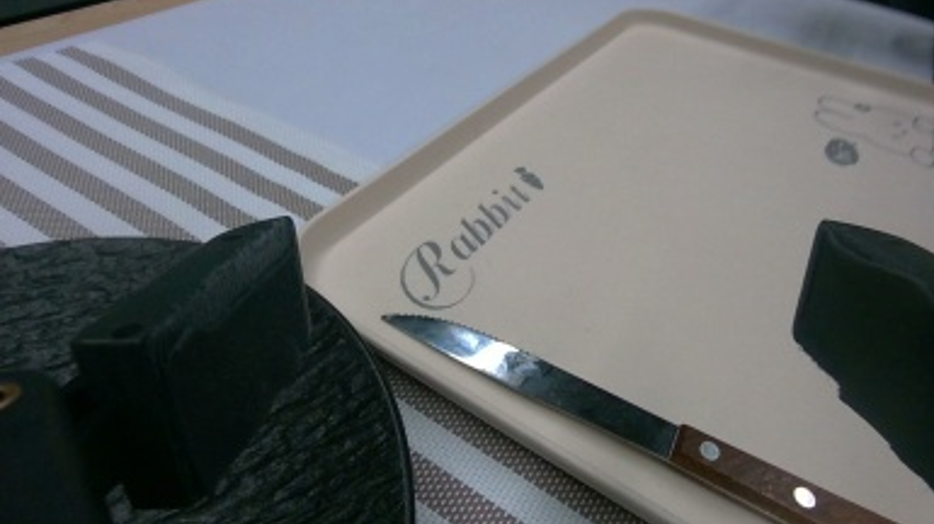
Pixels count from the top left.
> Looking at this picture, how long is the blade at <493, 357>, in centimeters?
10.0
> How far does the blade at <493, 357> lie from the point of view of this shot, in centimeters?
18.4
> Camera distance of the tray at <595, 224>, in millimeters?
244
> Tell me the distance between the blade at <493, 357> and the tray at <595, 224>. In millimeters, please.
90
